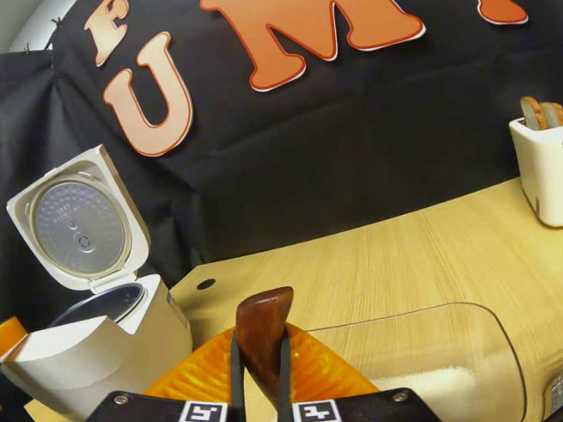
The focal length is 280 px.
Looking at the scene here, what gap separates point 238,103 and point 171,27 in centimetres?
31.9

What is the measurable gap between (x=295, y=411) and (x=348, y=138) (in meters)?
0.55

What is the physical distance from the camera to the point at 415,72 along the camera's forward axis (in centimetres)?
42.9

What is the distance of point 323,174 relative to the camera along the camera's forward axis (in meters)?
0.60

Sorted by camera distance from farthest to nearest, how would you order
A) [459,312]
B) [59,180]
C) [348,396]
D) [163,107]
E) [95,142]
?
[95,142]
[163,107]
[59,180]
[459,312]
[348,396]

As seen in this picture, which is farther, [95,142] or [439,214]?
[95,142]

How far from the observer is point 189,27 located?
0.49 meters

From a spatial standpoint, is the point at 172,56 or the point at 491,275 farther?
the point at 172,56

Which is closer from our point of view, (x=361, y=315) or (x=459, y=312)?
(x=459, y=312)

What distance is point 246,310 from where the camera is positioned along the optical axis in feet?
0.38

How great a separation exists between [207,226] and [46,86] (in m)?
1.12

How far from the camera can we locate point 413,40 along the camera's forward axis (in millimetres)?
391

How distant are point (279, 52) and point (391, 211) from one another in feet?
1.51

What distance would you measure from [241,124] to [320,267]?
15.63 inches

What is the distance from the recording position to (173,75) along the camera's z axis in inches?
22.37

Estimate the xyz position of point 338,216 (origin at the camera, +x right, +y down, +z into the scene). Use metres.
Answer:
(0.136, 0.014, 0.648)

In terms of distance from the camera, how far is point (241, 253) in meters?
0.80

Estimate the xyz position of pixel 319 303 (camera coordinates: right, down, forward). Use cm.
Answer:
(7.0, 18.7, 46.4)

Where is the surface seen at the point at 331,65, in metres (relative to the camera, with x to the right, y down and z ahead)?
(0.103, -0.318, 0.463)

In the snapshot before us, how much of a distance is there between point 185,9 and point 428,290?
0.84 metres

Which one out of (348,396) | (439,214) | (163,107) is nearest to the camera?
(348,396)

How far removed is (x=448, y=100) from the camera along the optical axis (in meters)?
0.44

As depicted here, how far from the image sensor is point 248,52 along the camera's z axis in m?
0.49
